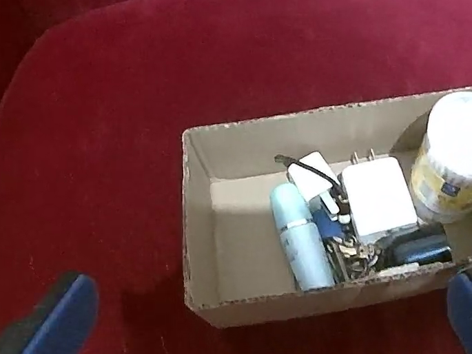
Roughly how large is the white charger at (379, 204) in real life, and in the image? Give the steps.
Real span ≈ 5.5 cm
Opposite edges: (366, 161), (389, 235)
Span in pixels = √((389 - 366)² + (235 - 161)²) = 77 px
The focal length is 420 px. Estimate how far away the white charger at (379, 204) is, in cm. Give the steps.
Depth = focal length · real span / span in pixels = 420 · 5.5 / 77 = 30.0 cm
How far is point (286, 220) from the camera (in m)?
0.285
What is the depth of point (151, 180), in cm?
34.3
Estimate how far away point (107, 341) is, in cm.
27.3
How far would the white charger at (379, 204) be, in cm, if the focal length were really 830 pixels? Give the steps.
Depth = focal length · real span / span in pixels = 830 · 5.5 / 77 = 59.3 cm
